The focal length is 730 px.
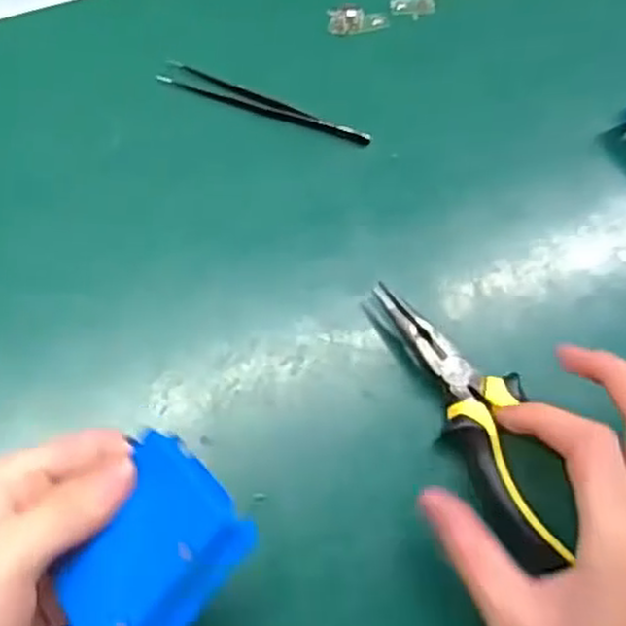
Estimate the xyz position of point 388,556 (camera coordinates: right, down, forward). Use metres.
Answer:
(0.032, 0.112, 0.362)

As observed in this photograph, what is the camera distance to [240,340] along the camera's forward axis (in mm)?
387

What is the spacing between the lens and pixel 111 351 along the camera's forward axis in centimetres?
36.9

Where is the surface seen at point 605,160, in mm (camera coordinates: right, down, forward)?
(175, -95, 478)

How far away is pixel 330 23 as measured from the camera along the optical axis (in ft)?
1.55

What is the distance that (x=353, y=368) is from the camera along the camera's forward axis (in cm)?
39.0

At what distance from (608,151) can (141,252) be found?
0.29 meters

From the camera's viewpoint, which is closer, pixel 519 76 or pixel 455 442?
pixel 455 442

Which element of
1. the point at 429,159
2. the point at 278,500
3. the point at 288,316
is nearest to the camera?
the point at 278,500

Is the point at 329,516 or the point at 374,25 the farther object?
the point at 374,25

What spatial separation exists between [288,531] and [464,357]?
0.402 ft

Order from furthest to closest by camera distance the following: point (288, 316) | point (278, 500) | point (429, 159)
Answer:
point (429, 159)
point (288, 316)
point (278, 500)

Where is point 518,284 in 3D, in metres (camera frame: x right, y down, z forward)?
(0.108, -0.017, 0.422)

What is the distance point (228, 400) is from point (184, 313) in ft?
0.17

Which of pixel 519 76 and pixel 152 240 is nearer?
pixel 152 240

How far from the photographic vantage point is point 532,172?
0.47 meters

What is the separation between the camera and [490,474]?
0.36 meters

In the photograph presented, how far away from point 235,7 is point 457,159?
17.2 cm

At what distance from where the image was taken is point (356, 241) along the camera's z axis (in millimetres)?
421

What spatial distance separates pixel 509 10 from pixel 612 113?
3.78 inches

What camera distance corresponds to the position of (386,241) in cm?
42.7

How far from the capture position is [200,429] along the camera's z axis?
364mm

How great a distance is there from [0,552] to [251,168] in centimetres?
25.4
